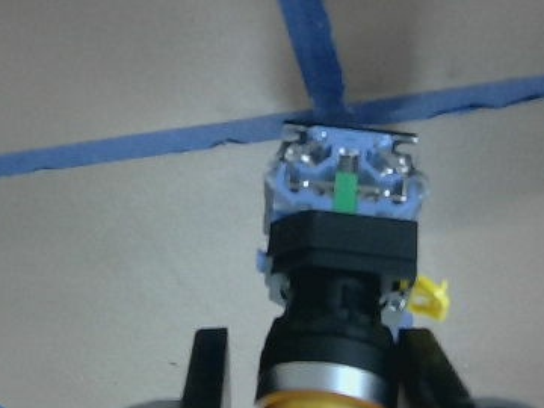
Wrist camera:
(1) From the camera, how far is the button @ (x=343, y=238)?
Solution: about 15.0 cm
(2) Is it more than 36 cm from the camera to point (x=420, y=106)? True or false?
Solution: false
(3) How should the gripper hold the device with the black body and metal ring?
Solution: Grip its black body from both sides
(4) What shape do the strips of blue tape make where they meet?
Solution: They meet in a tilted, upside-down T shape.
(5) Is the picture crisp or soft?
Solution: Soft and somewhat blurry
